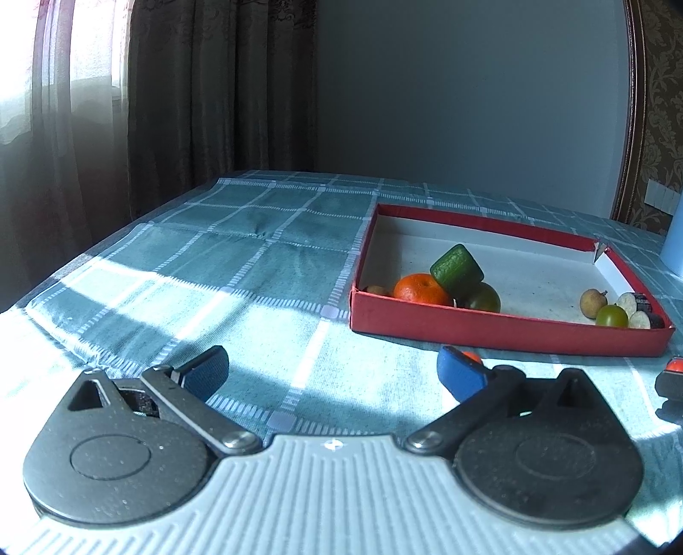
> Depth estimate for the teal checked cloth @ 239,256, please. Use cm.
31
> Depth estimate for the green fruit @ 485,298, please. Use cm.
21
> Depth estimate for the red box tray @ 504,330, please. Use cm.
19
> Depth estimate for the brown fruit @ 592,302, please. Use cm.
23
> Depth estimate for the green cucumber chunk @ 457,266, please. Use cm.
21
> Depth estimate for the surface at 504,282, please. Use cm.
28
